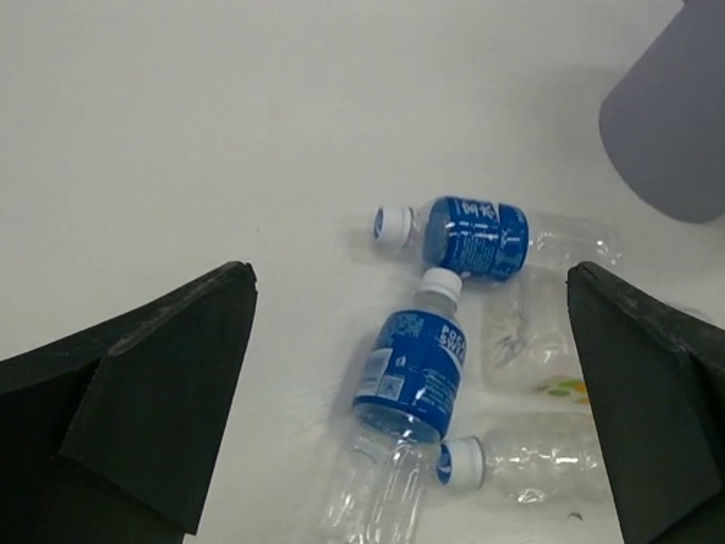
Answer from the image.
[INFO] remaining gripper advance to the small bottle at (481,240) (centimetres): 16
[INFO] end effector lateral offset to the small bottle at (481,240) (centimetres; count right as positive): +4
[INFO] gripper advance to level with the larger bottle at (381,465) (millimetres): 19
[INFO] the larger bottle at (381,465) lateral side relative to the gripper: left
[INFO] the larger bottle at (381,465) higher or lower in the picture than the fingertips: lower
